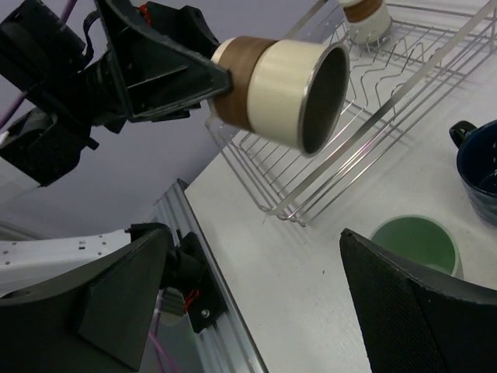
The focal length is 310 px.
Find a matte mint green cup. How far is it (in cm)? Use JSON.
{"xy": [415, 237], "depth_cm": 30.5}
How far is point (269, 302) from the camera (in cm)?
45.1
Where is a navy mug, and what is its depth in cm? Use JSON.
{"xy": [477, 143], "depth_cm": 30.6}
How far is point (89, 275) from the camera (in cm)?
8.6
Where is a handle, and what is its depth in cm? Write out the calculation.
Pixel: (460, 131)
Opposite edges: (452, 140), (468, 123)
Apparent size = sqrt((468 - 452)^2 + (140 - 123)^2) = 23 px
Actual size: about 2.5 cm
Depth = focal length * actual size / apparent size = 310 * 2.5 / 23 = 33.7 cm
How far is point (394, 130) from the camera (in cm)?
46.2
